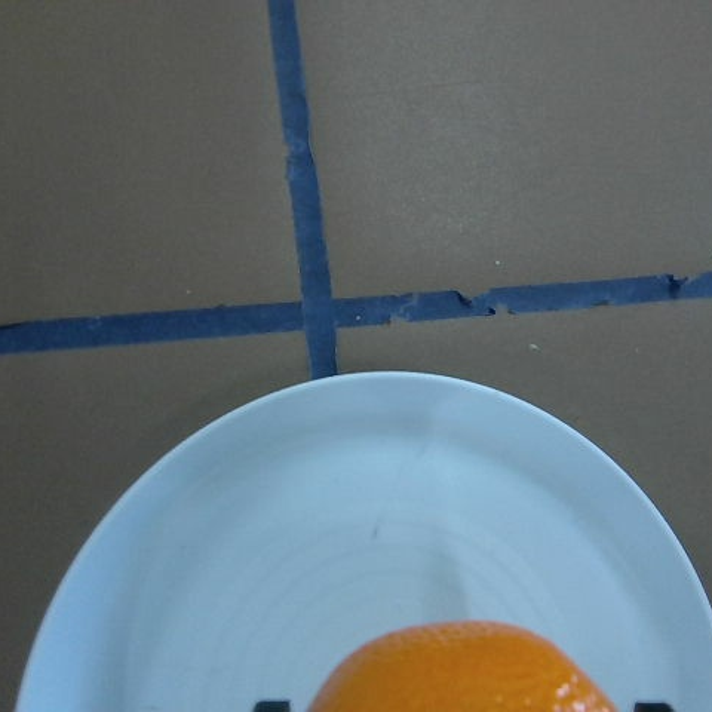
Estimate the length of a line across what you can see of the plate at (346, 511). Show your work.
True size ~ 16.6 cm
Edge pixels: (88, 542), (677, 542)
Apparent size = 677 - 88 = 589 px
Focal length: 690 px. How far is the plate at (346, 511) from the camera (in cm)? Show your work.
Depth = focal length * true size / apparent size = 690 * 16.6 / 589 = 19.4 cm
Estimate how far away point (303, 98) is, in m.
0.241
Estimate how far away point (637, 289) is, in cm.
24.2
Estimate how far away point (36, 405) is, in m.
0.202
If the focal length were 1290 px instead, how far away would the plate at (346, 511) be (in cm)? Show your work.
Depth = focal length * true size / apparent size = 1290 * 16.6 / 589 = 36.4 cm
